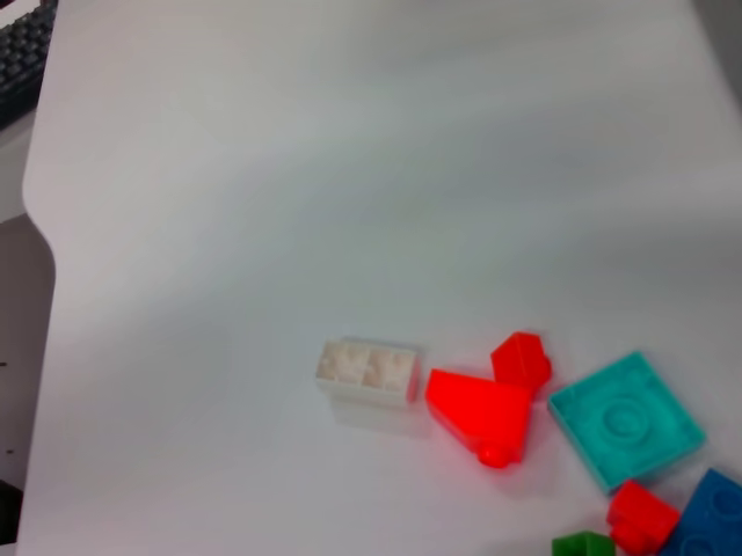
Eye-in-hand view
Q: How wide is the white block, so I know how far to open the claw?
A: Probably around 1.9 cm.
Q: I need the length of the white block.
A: I make the white block about 3.3 cm.
